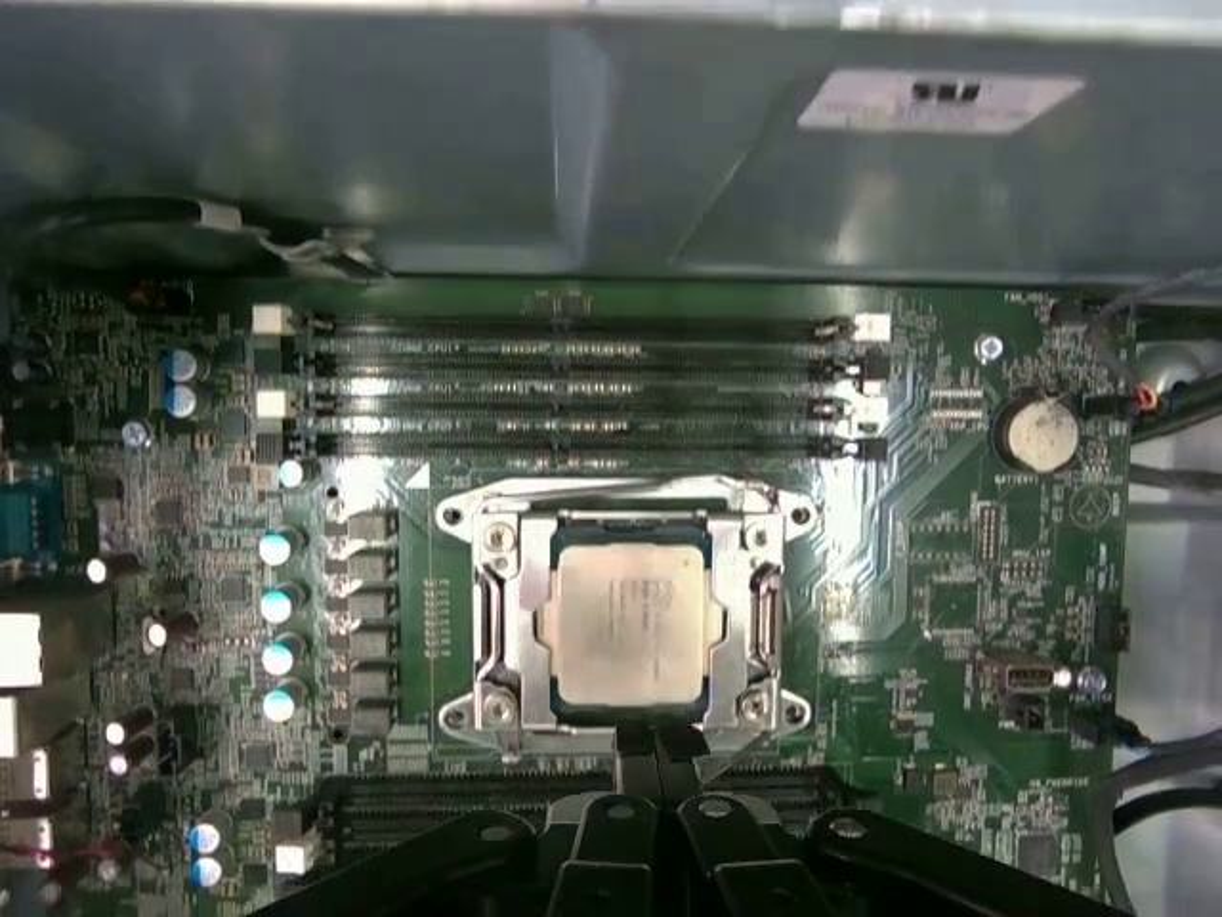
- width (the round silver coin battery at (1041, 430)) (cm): 2.1
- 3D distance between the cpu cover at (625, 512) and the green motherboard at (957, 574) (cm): 9.6
